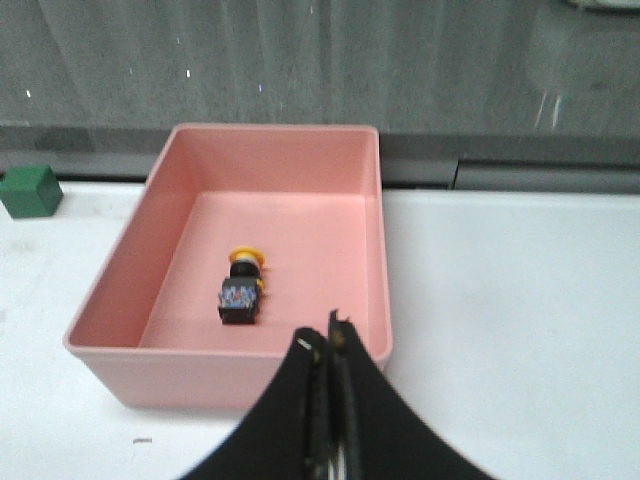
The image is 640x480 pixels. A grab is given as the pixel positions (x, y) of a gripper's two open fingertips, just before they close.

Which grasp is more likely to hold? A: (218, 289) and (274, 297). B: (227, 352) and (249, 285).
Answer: A

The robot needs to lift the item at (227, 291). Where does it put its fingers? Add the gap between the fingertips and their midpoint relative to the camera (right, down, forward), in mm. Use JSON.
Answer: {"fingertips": [[199, 319], [283, 292]], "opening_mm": 87, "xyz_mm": [-74, 78, 496]}

